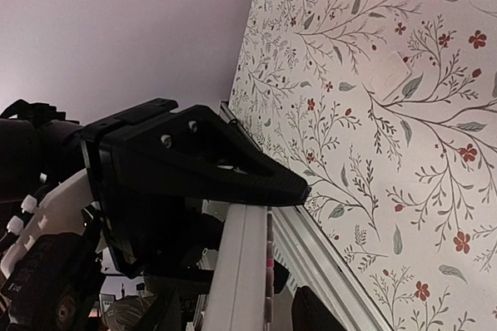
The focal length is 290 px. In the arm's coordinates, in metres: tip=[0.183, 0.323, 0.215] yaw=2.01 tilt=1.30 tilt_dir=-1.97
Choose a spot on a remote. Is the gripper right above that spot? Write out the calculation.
Remote: at (239, 290)
Going straight down, the gripper lands at: (469, 249)
Error right in the image ~ 0.015 m, ignoring height (the point only appears left of the landing spot because of the viewpoint)
Error up in the image ~ 0.005 m, ignoring height (the point only appears below the landing spot because of the viewpoint)
Image right, in the arm's axes = (cos(yaw), sin(yaw)) = (cos(2.01), sin(2.01)) = (-0.425, 0.905)
Image up, in the arm's axes = (-sin(yaw), cos(yaw)) = (-0.905, -0.425)
Move = error right * image right + error up * image up = 0.015 * (-0.425, 0.905) + 0.005 * (-0.905, -0.425) = (-0.011, 0.011) m
Target = tip + move = (0.183, 0.323) + (-0.011, 0.011) = (0.172, 0.334) m
Length of the move = sqrt((-0.011)**2 + 0.011**2) = 0.016 m
Lined up (within 0.02 m)? 0.016 < 0.02, so yes
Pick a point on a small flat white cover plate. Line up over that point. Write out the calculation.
Small flat white cover plate: at (393, 73)
Going straight down, the gripper lands at: (469, 249)
Error right in the image ~ -0.030 m
Error up in the image ~ 0.182 m
Image right, in the arm's axes = (cos(yaw), sin(yaw)) = (cos(2.01), sin(2.01)) = (-0.425, 0.905)
Image up, in the arm's axes = (-sin(yaw), cos(yaw)) = (-0.905, -0.425)
Move = error right * image right + error up * image up = -0.030 * (-0.425, 0.905) + 0.182 * (-0.905, -0.425) = (-0.152, -0.105) m
Target = tip + move = (0.183, 0.323) + (-0.152, -0.105) = (0.031, 0.218) m
Length of the move = sqrt((-0.152)**2 + (-0.105)**2) = 0.185 m
Lined up before the move (within 0.02 m)? 0.185 >= 0.02, so no
